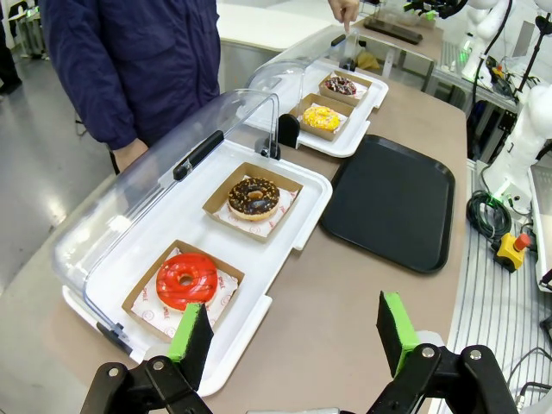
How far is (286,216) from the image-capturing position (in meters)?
0.561

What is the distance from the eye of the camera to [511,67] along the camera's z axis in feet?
5.844

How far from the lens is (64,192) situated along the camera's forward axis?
1.669m

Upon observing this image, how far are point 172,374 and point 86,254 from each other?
26.1 centimetres

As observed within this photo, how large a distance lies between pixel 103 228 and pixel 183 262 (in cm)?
16.1

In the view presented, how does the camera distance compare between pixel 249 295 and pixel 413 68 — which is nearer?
pixel 249 295

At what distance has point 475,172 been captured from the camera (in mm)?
907

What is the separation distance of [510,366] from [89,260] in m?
0.811

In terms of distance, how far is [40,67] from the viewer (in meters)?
2.975

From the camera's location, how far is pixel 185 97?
66.0 centimetres

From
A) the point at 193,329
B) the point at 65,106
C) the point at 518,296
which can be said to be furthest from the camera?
the point at 65,106

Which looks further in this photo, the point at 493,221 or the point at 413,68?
the point at 413,68

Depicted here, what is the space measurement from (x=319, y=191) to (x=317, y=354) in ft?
1.000

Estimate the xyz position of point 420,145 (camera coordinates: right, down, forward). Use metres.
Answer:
(0.384, -0.176, 0.758)

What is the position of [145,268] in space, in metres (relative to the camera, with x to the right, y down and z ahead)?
(-0.213, 0.093, 0.475)

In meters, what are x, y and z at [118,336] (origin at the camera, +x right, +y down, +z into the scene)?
(-0.208, 0.166, 0.356)

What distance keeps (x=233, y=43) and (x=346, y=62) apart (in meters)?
0.525

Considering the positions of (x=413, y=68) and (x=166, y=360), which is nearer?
(x=166, y=360)

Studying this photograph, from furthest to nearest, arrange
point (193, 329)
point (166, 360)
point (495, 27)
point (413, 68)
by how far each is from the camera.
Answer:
point (413, 68), point (495, 27), point (193, 329), point (166, 360)

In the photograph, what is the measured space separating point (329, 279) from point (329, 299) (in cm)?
3.7

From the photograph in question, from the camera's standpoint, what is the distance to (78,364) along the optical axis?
36.5cm

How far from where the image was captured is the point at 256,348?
416 millimetres

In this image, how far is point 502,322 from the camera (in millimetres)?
581
